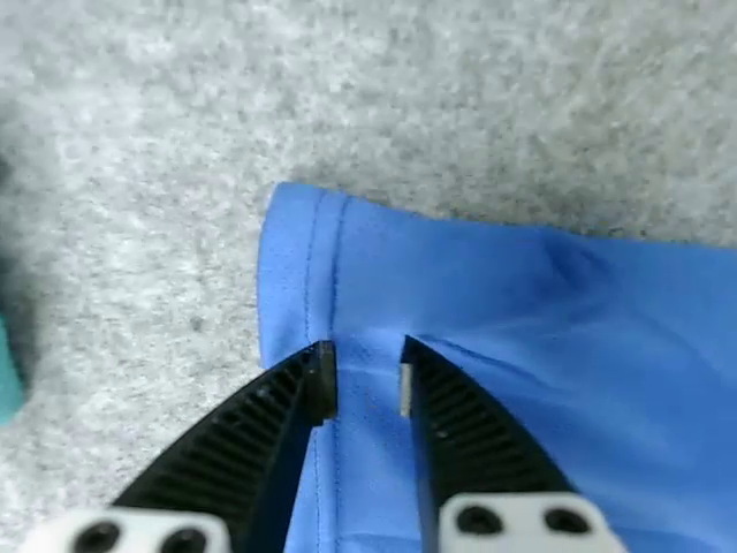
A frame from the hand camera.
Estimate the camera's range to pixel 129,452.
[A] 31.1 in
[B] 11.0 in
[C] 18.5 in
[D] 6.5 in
[D] 6.5 in
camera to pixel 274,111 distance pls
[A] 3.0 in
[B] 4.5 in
[B] 4.5 in
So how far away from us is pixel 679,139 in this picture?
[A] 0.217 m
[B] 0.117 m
[B] 0.117 m
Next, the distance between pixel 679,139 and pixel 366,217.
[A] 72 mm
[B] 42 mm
[A] 72 mm
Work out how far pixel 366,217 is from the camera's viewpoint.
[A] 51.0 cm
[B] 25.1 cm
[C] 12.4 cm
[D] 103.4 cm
[C] 12.4 cm
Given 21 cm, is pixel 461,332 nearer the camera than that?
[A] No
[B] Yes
[B] Yes
